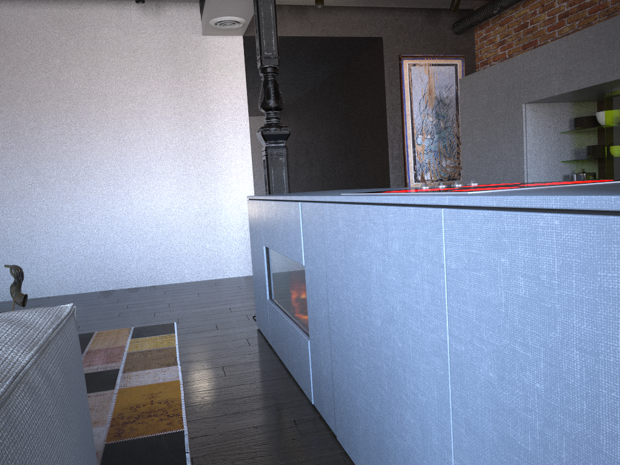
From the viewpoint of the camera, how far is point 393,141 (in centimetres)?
586

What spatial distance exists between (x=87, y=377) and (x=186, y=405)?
713mm

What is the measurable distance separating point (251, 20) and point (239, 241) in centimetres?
222

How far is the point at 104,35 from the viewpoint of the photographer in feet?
16.5

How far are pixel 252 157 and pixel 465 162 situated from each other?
6833 mm

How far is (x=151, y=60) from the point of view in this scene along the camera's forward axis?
516 cm

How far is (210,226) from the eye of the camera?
5.42 m

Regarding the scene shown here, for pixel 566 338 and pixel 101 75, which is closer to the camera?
pixel 566 338

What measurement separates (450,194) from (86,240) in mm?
4747

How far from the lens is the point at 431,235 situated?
1043 mm

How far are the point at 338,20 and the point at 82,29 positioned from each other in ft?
8.24

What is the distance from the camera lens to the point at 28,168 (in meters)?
4.95

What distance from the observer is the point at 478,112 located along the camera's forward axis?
4856 mm

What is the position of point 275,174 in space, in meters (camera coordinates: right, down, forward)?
(-0.23, -0.41, 3.59)

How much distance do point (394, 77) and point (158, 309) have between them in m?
3.51

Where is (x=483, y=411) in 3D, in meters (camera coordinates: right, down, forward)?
(0.30, 0.30, 0.92)

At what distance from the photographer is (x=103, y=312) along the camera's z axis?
421cm

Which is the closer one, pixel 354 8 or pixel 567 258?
pixel 567 258

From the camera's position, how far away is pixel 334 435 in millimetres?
1889

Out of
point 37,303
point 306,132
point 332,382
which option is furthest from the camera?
point 306,132

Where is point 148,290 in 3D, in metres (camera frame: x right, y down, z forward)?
(-1.51, 0.52, 5.03)

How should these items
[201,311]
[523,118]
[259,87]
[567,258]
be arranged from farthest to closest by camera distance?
[259,87], [523,118], [201,311], [567,258]

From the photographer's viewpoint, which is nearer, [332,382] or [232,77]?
[332,382]
